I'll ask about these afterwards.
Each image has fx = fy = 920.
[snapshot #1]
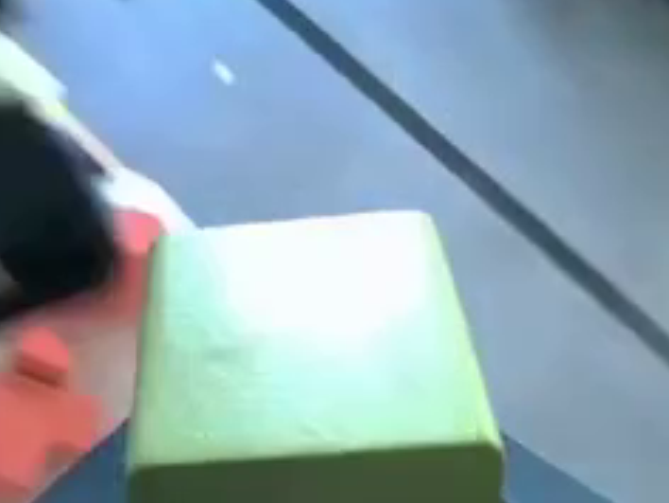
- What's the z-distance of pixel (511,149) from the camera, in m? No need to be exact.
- 2.2m
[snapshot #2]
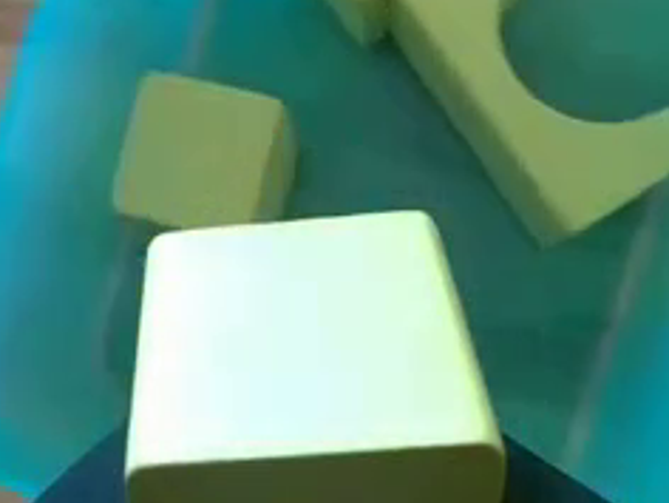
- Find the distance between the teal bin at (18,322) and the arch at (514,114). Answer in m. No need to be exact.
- 0.1m
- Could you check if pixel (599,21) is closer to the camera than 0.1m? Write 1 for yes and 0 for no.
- 0
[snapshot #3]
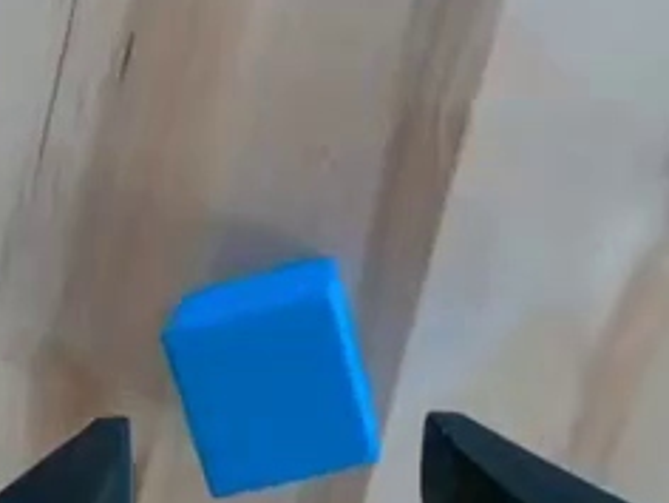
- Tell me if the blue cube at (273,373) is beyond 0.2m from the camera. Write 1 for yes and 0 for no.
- 0
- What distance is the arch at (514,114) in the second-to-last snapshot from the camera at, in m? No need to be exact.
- 0.2m
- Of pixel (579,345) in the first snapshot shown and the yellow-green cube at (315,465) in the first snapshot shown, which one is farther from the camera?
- Pixel (579,345) in the first snapshot shown
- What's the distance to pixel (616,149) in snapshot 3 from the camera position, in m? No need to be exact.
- 0.2m
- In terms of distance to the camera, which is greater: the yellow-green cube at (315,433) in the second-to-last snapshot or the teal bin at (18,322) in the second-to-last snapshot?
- The teal bin
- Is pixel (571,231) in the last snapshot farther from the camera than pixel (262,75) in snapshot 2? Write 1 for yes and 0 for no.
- 0
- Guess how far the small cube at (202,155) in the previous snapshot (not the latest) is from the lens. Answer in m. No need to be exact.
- 0.2m
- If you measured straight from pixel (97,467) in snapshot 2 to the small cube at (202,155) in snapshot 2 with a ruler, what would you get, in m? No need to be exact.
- 0.1m
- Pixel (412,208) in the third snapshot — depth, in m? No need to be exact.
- 0.2m
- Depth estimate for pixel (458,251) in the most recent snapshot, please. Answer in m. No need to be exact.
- 0.2m
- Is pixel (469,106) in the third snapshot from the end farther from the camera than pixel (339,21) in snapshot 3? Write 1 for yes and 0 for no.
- 1
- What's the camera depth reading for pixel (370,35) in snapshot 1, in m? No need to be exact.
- 2.3m
